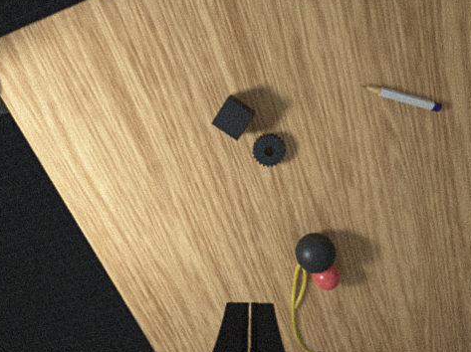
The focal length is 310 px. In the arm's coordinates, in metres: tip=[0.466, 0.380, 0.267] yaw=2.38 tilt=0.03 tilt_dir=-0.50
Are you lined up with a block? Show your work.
Block: pixel (233, 117)
Going straight down, the gripper lands at: (260, 142)
Gap right in the picture ~ -0.032 m
Gap up in the picture ~ 0.033 m
Picture right, in the arm's axes = (cos(yaw), sin(yaw)) = (cos(2.38), sin(2.38)) = (-0.724, 0.690)
Picture up, in the arm's axes = (-sin(yaw), cos(yaw)) = (-0.690, -0.724)
Move = gap right * picture right + gap up * picture up = -0.032 * (-0.724, 0.690) + 0.033 * (-0.690, -0.724) = (0.000, -0.046) m
New position = tip + move = (0.466, 0.380) + (0.000, -0.046) = (0.466, 0.334) m
Length of the move = sqrt(0.000**2 + (-0.046)**2) = 0.046 m
Lined up (within 0.02 m)? 0.046 >= 0.02, so no
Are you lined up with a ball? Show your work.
Ball: pixel (315, 253)
Going straight down, the gripper lands at: (260, 142)
Gap right in the picture ~ 0.077 m
Gap up in the picture ~ -0.139 m
Picture right, in the arm's axes = (cos(yaw), sin(yaw)) = (cos(2.38), sin(2.38)) = (-0.724, 0.690)
Picture up, in the arm's axes = (-sin(yaw), cos(yaw)) = (-0.690, -0.724)
Move = gap right * picture right + gap up * picture up = 0.077 * (-0.724, 0.690) + (-0.139) * (-0.690, -0.724) = (0.040, 0.154) m
New position = tip + move = (0.466, 0.380) + (0.040, 0.154) = (0.506, 0.534) m
Length of the move = sqrt(0.040**2 + 0.154**2) = 0.159 m
Lined up (within 0.02 m)? 0.159 >= 0.02, so no
